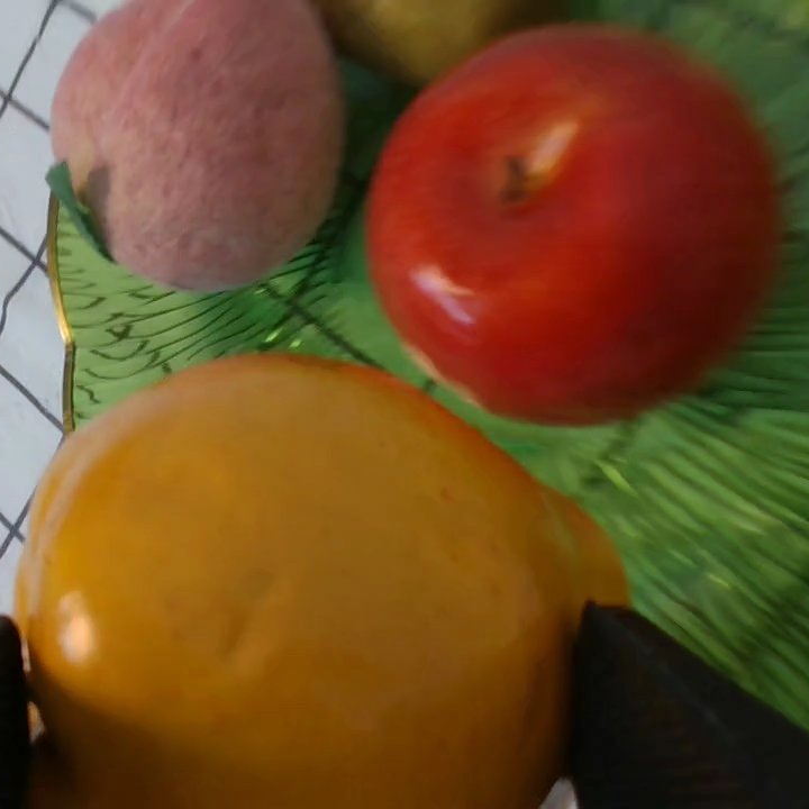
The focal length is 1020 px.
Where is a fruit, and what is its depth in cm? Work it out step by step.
Position in the image: (574, 206)
Edge pixels: (474, 59), (677, 394)
Apparent span = √((677 − 474)² + (394 − 59)²) = 392 px
Real span ≈ 7.8 cm
Distance = focal length × real span ÷ apparent span = 1020 × 7.8 ÷ 392 = 20.3 cm
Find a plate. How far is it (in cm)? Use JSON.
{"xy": [769, 492], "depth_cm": 21.6}
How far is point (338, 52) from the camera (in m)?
0.24
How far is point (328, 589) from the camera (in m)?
0.10
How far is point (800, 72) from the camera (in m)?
0.22
